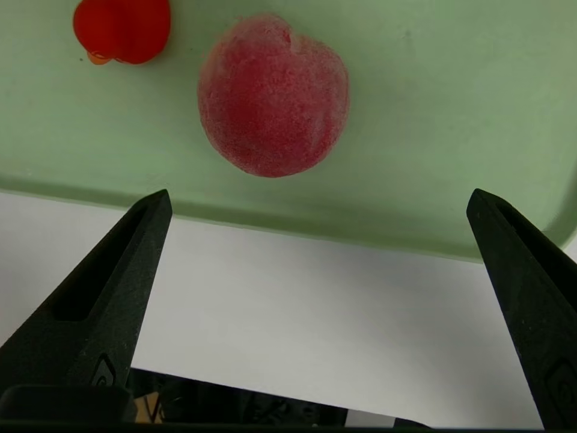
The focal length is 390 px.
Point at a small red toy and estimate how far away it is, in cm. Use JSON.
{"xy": [122, 27], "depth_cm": 18.6}
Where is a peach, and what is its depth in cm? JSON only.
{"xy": [274, 74], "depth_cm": 14.5}
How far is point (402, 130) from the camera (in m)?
0.22
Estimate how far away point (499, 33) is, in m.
0.19
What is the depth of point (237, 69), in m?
0.15
